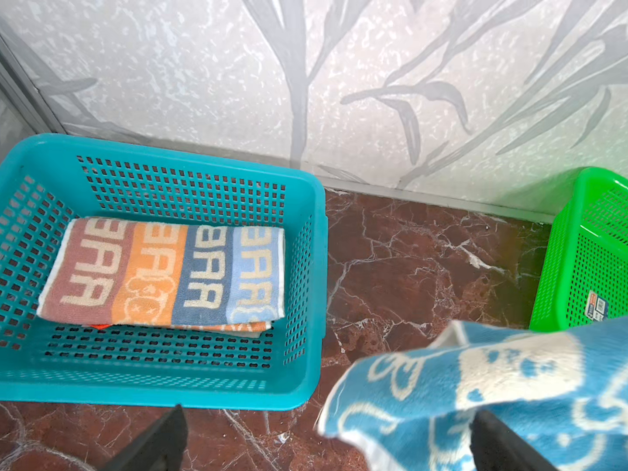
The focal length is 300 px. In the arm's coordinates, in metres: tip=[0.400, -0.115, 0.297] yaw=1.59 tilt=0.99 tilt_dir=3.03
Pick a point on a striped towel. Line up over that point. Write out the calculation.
Striped towel: pixel (163, 272)
Going straight down, the gripper lands at: (277, 438)
Gap right in the picture ~ -0.154 m
Gap up in the picture ~ 0.168 m
Picture right, in the arm's axes = (cos(yaw), sin(yaw)) = (cos(1.59), sin(1.59)) = (-0.019, 1.000)
Picture up, in the arm's axes = (-sin(yaw), cos(yaw)) = (-1.000, -0.019)
Move = gap right * picture right + gap up * picture up = -0.154 * (-0.019, 1.000) + 0.168 * (-1.000, -0.019) = (-0.165, -0.157) m
Goal = tip + move = (0.400, -0.115) + (-0.165, -0.157) = (0.235, -0.272) m
Length of the move = sqrt((-0.165)**2 + (-0.157)**2) = 0.228 m
Already lined up (within 0.02 m)? 0.228 >= 0.02, so no
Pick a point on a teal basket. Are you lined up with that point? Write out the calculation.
Teal basket: pixel (307, 290)
Going straight down, the gripper lands at: (277, 438)
Gap right in the picture ~ 0.021 m
Gap up in the picture ~ 0.135 m
Picture right, in the arm's axes = (cos(yaw), sin(yaw)) = (cos(1.59), sin(1.59)) = (-0.019, 1.000)
Picture up, in the arm's axes = (-sin(yaw), cos(yaw)) = (-1.000, -0.019)
Move = gap right * picture right + gap up * picture up = 0.021 * (-0.019, 1.000) + 0.135 * (-1.000, -0.019) = (-0.135, 0.018) m
Goal = tip + move = (0.400, -0.115) + (-0.135, 0.018) = (0.265, -0.097) m
Length of the move = sqrt((-0.135)**2 + 0.018**2) = 0.136 m
Lined up (within 0.02 m)? 0.136 >= 0.02, so no
